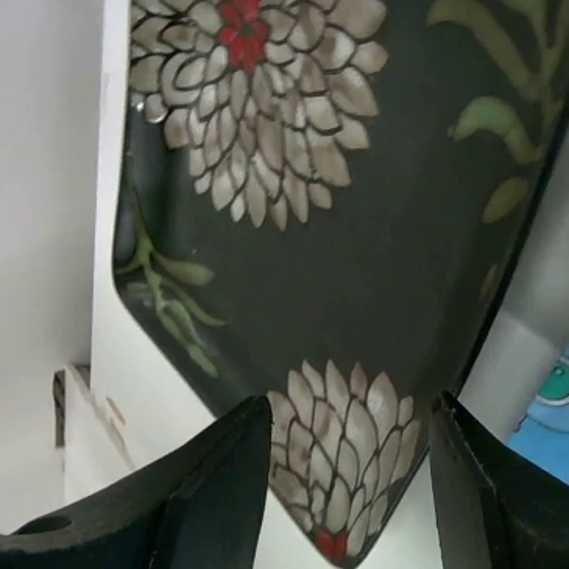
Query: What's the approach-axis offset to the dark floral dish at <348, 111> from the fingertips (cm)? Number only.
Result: 8.6
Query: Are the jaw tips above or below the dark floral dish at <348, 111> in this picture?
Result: below
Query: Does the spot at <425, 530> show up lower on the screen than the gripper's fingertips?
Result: yes
